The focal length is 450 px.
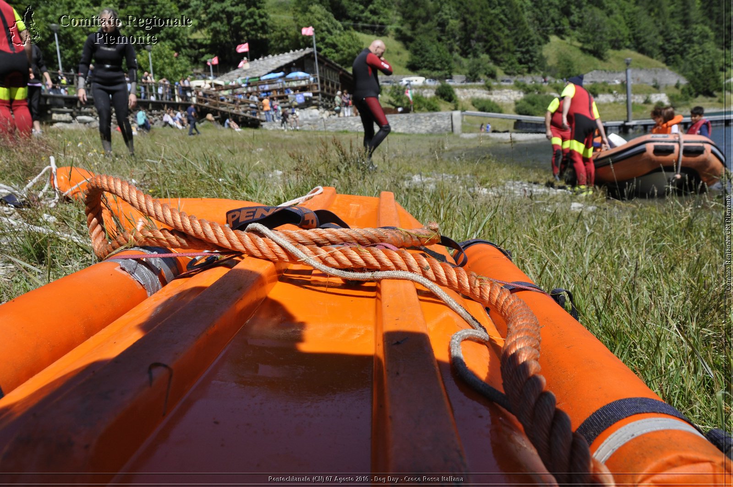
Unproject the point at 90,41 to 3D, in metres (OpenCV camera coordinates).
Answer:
(-3.20, -2.35, 5.25)

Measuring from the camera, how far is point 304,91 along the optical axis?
36.9 m

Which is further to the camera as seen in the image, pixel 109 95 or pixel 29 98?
pixel 29 98

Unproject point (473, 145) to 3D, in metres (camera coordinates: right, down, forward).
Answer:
(4.84, -4.45, 20.52)

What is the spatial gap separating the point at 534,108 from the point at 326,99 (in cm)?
2499

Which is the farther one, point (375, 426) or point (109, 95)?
point (109, 95)

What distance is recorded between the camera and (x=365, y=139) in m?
6.88

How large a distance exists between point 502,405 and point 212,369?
71 centimetres

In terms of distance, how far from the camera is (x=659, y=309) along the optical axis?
2152 millimetres

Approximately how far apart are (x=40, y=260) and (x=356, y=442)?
2339 millimetres

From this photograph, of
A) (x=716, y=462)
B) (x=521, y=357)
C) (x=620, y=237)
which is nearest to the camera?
(x=716, y=462)

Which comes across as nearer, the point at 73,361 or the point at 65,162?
the point at 73,361

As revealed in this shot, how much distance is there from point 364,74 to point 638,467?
631 cm

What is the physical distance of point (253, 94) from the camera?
36.4m

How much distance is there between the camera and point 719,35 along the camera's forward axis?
63.8 metres

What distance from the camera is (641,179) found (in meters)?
8.38

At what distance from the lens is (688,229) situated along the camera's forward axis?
3898 millimetres

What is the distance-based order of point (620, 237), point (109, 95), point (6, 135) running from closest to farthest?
point (620, 237) < point (6, 135) < point (109, 95)

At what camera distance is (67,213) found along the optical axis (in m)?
2.80

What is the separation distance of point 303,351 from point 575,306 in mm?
1521

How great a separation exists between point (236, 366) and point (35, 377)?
0.46 metres

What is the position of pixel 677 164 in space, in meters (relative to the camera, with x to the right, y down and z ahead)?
(5.47, -1.38, 7.94)

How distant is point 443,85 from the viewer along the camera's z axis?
49844 mm
